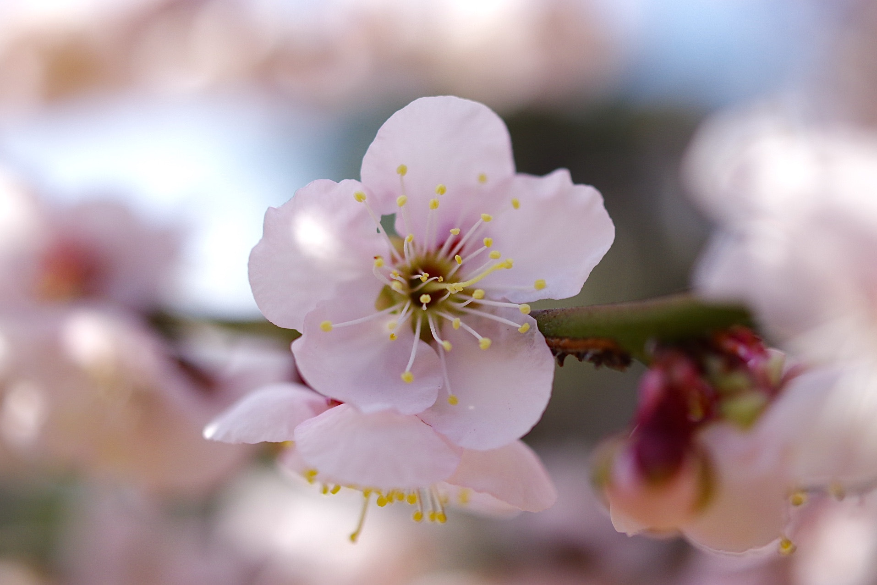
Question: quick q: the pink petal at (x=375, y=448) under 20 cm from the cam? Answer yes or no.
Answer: Yes

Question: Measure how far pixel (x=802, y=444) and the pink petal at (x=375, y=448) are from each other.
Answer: ~31 mm

